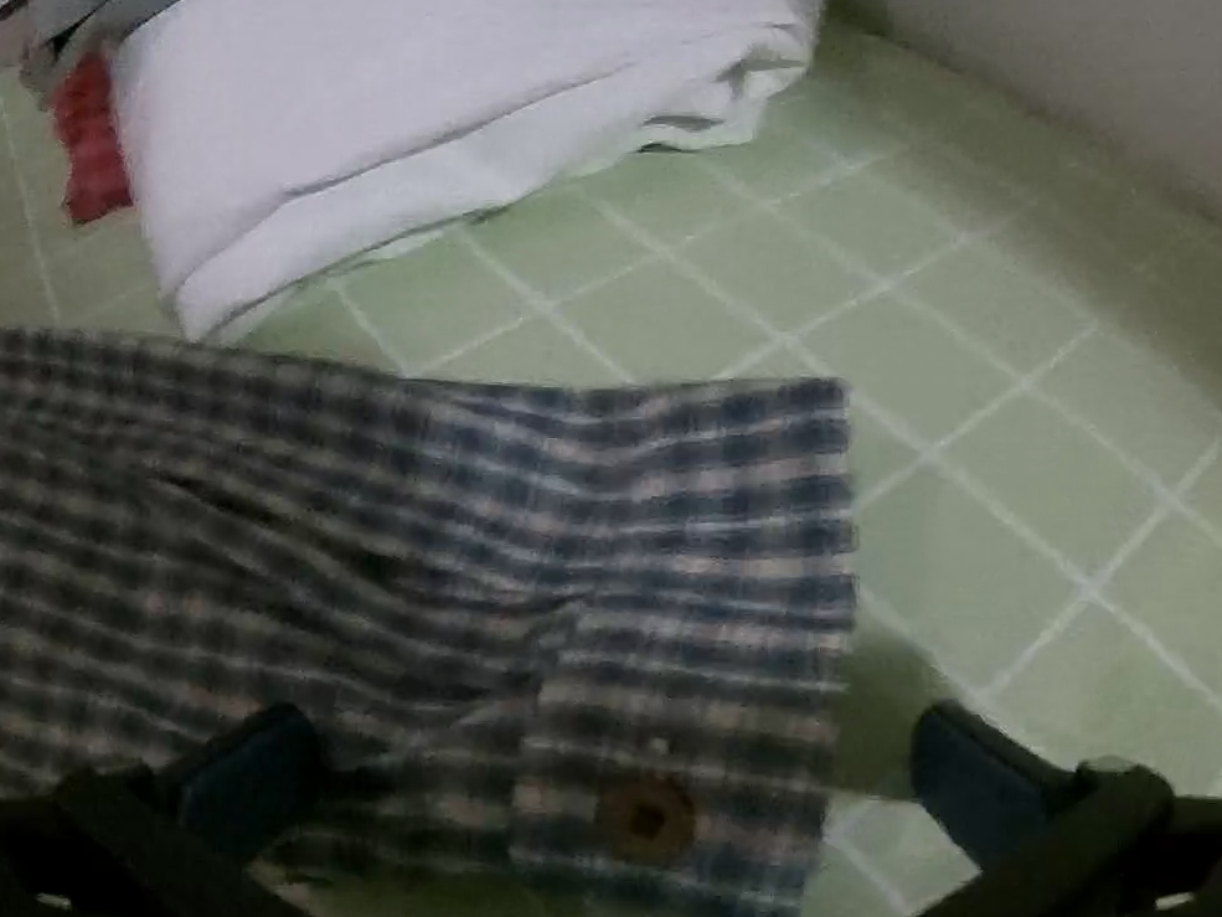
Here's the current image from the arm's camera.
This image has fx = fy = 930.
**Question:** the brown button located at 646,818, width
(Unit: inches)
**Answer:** 0.5 in

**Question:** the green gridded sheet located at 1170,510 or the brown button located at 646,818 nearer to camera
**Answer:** the brown button

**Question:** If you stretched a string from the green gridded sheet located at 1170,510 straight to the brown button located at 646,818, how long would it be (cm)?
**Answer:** 13.9 cm

